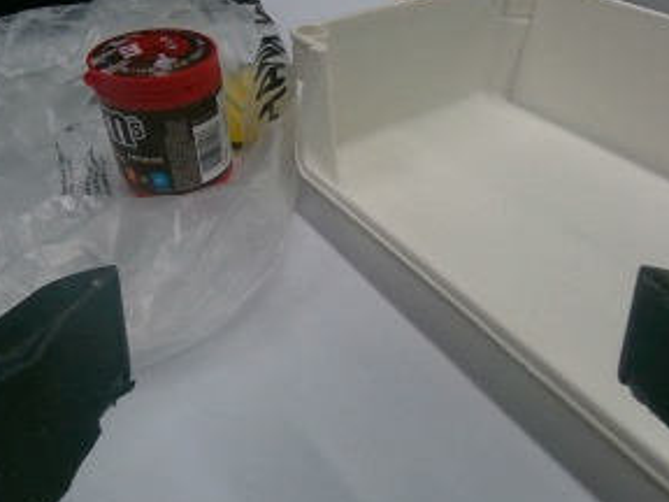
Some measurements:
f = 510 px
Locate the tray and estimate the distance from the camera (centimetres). (x=558, y=208), 28.7 centimetres
